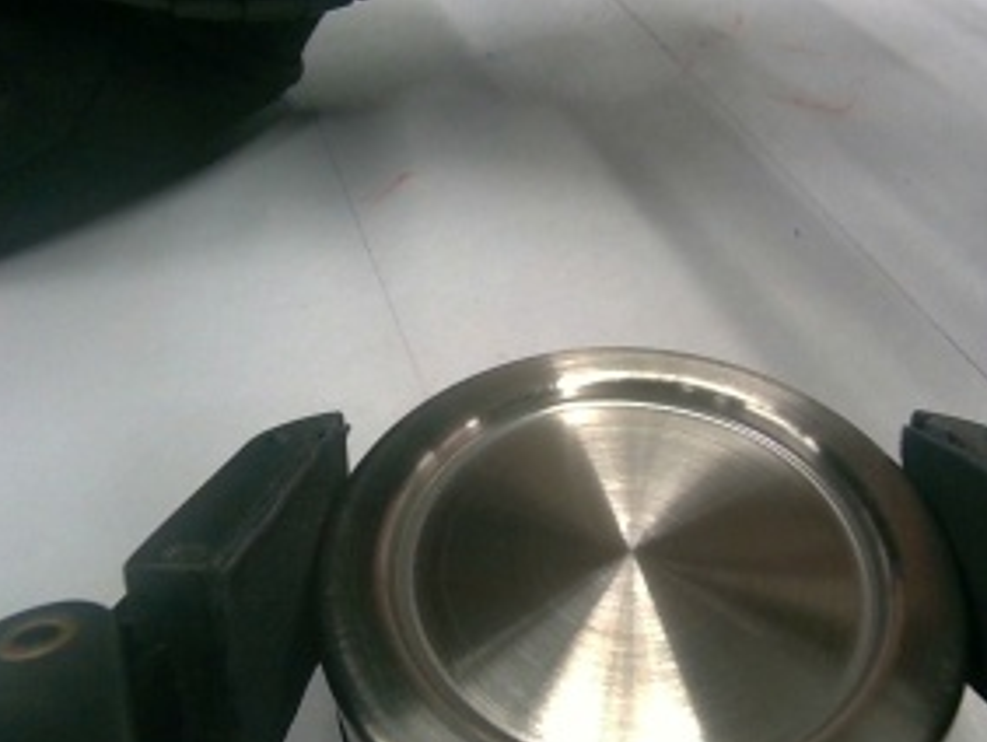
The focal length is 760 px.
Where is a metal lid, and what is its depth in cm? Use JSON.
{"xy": [645, 617], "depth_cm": 7.4}
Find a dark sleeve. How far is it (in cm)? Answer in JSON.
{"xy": [12, 110], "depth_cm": 16.3}
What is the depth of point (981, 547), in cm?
7.9
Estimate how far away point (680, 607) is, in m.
0.07
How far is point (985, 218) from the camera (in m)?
0.16
